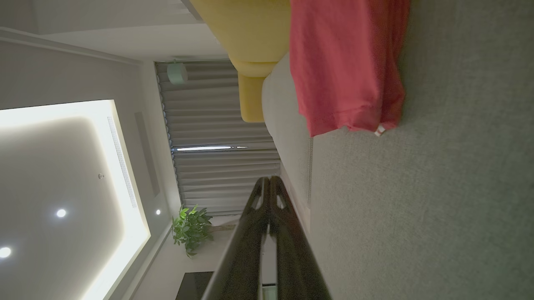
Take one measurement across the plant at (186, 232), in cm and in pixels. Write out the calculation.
Physical size ≈ 70.1 cm
Edges: (175, 243), (208, 215)
Apparent size = √((208 - 175)² + (243 - 215)²) = 43 px
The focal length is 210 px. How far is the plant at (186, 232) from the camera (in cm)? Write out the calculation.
Distance = focal length × physical size / apparent size = 210 × 70.1 / 43 = 342.3 cm
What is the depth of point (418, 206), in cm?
13.9
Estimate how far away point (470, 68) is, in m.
0.101
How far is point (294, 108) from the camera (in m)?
0.638
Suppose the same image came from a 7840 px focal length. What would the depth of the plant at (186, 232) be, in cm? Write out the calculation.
Distance = focal length × physical size / apparent size = 7840 × 70.1 / 43 = 12781.0 cm
